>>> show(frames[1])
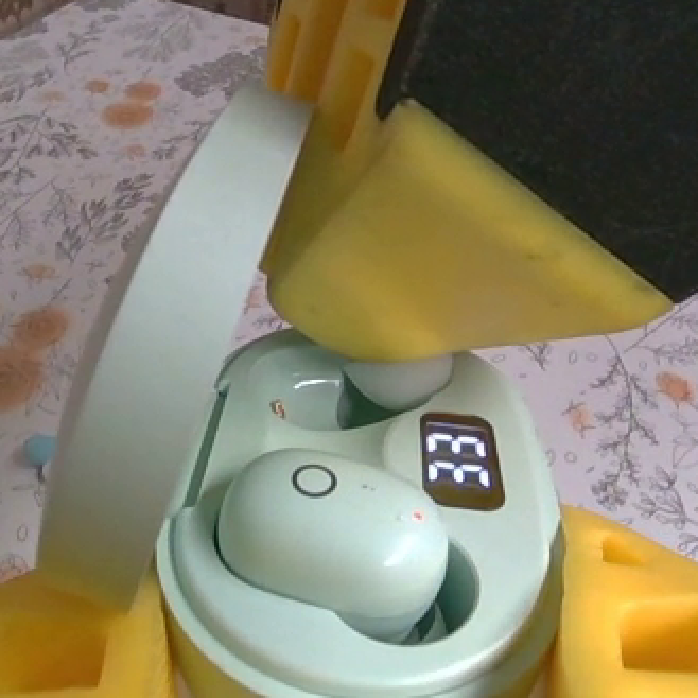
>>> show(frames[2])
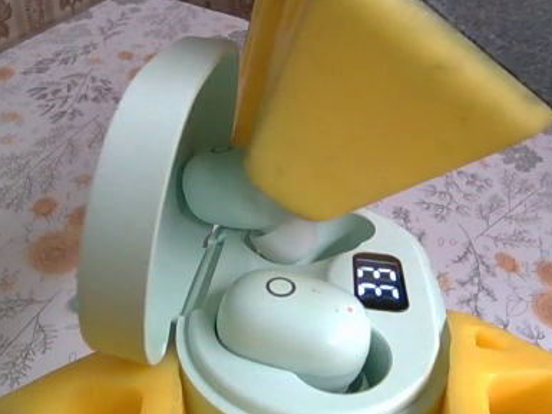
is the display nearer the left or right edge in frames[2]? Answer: Right.
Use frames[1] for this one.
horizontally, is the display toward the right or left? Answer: Right.
